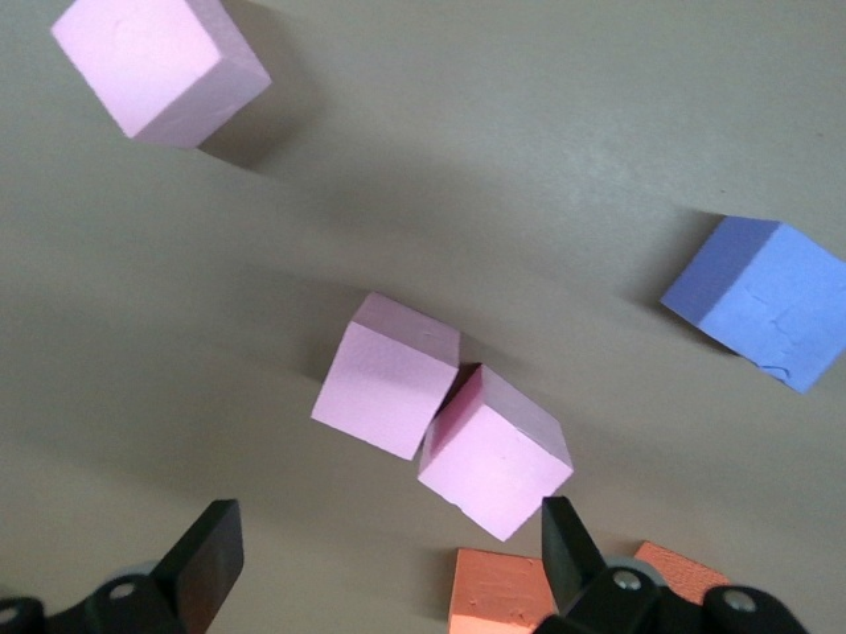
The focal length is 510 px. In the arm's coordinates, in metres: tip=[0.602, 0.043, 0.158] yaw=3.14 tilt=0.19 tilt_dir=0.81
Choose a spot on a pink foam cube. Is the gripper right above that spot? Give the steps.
Pink foam cube: pixel (394, 366)
Going straight down, the gripper lands at: (428, 387)
Gap right in the image ≈ -0.017 m
Gap up in the image ≈ 0.011 m
Image right, in the arm's axes = (cos(yaw), sin(yaw)) = (cos(3.14), sin(3.14)) = (-1.000, 0.002)
Image up, in the arm's axes = (-sin(yaw), cos(yaw)) = (-0.002, -1.000)
Move = gap right × image right + gap up × image up = -0.017 × (-1.000, 0.002) + 0.011 × (-0.002, -1.000) = (0.017, -0.011) m
Target = tip + move = (0.602, 0.043) + (0.017, -0.011) = (0.619, 0.032) m
Length of the move = √(0.017² + (-0.011)²) = 0.02025 m
Lined up (within 0.02 m)? 0.02025 ≥ 0.02, so no
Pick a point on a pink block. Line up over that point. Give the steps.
Pink block: pixel (495, 449)
Going straight down, the gripper lands at: (428, 387)
Gap right in the image ≈ 0.034 m
Gap up in the image ≈ -0.036 m
Image right, in the arm's axes = (cos(yaw), sin(yaw)) = (cos(3.14), sin(3.14)) = (-1.000, 0.002)
Image up, in the arm's axes = (-sin(yaw), cos(yaw)) = (-0.002, -1.000)
Move = gap right × image right + gap up × image up = 0.034 × (-1.000, 0.002) + (-0.036) × (-0.002, -1.000) = (-0.034, 0.036) m
Target = tip + move = (0.602, 0.043) + (-0.034, 0.036) = (0.568, 0.079) m
Length of the move = √((-0.034)² + 0.036²) = 0.050 m
Lined up to begin with (within 0.02 m)? 0.050 ≥ 0.02, so no
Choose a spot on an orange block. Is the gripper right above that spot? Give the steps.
Orange block: pixel (500, 591)
Going straight down, the gripper lands at: (428, 387)
Gap right in the image ≈ 0.041 m
Gap up in the image ≈ -0.150 m
Image right, in the arm's axes = (cos(yaw), sin(yaw)) = (cos(3.14), sin(3.14)) = (-1.000, 0.002)
Image up, in the arm's axes = (-sin(yaw), cos(yaw)) = (-0.002, -1.000)
Move = gap right × image right + gap up × image up = 0.041 × (-1.000, 0.002) + (-0.150) × (-0.002, -1.000) = (-0.041, 0.150) m
Target = tip + move = (0.602, 0.043) + (-0.041, 0.150) = (0.561, 0.193) m
Length of the move = √((-0.041)² + 0.150²) = 0.156 m
Lined up (within 0.02 m)? 0.156 ≥ 0.02, so no
